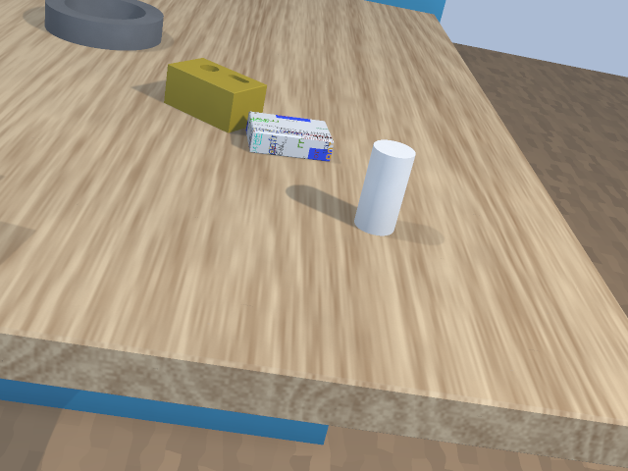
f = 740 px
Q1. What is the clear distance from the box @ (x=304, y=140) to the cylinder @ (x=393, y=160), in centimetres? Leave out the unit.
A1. 8.0

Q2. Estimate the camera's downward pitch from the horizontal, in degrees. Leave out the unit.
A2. 29

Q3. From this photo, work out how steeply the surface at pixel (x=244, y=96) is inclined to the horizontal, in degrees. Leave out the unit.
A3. 89

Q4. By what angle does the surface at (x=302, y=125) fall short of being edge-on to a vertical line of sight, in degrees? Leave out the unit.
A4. 90

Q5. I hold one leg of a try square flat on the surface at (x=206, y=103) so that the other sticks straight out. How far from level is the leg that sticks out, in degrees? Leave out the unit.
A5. 0

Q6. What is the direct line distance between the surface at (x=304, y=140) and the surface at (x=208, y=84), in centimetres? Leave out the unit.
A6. 8.8

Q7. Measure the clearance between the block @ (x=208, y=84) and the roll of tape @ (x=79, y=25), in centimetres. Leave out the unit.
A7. 11.2

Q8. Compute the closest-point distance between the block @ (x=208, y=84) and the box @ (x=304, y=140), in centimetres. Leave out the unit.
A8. 0.5

